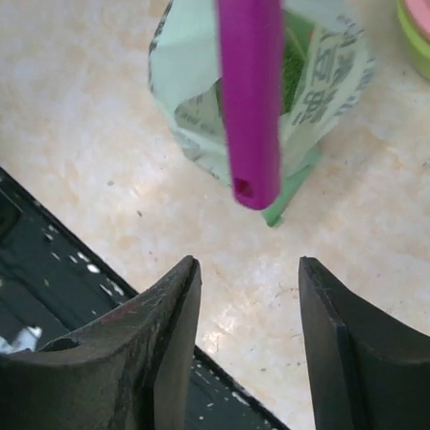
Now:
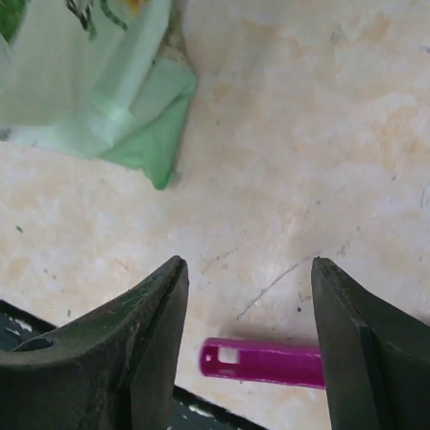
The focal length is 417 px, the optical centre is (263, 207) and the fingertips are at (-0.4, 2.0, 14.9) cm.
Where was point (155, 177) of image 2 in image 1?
[269, 215]
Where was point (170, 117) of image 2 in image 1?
[297, 177]
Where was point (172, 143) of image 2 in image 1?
[289, 195]
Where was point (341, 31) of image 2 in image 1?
out of view
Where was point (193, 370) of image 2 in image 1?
[243, 364]
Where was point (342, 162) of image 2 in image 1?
[403, 252]
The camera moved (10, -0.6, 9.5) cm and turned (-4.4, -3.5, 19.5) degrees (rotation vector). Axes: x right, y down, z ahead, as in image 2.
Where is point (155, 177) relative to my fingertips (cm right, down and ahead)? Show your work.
In image 1: (269, 215)
Lens distortion: small
Corrected for the turn = (269, 215) rotated by (4.4, 3.5, -19.5) degrees = (291, 177)
Disparity in x = 291 - 155 = 136 px
Pixels from centre = 291 - 263 = 28 px
Depth = (focal length * move right - pixels from centre * move ahead) / disparity = (417 * 10 - 28 * 9.5) / 136 = (4170 - 266) / 136 = 3904 / 136 = 28.7 cm
Right of the camera = (x - centre x) * depth / focal length = (155 - 263) * 28.7 / 417 = -7.4 cm
Down from the camera = (y - centre y) * depth / focal length = (177 - 207) * 28.7 / 417 = -2.1 cm
Offset = (right, down, depth) - fingertips = (-7.4, -2.1, 28.7) - (-0.4, 2.0, 14.9) = (-7.0, -4.1, 13.8) cm
Is that point where the fingertips would close? no
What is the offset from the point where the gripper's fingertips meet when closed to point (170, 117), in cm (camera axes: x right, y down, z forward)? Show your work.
In image 1: (297, 177)
Lens distortion: small
Corrected for the turn = (297, 177) rotated by (4.4, 3.5, -19.5) degrees = (305, 131)
Disparity in x = 305 - 170 = 135 px
Pixels from centre = 305 - 263 = 42 px
Depth = (focal length * move right - pixels from centre * move ahead) / disparity = (417 * 10 - 42 * 9.5) / 135 = (4170 - 399) / 135 = 3771 / 135 = 27.9 cm
Right of the camera = (x - centre x) * depth / focal length = (170 - 263) * 27.9 / 417 = -6.2 cm
Down from the camera = (y - centre y) * depth / focal length = (117 - 207) * 27.9 / 417 = -6.0 cm
Offset = (right, down, depth) - fingertips = (-6.2, -6.0, 27.9) - (-0.4, 2.0, 14.9) = (-5.8, -8.0, 13.0) cm
Is that point where the fingertips would close? no
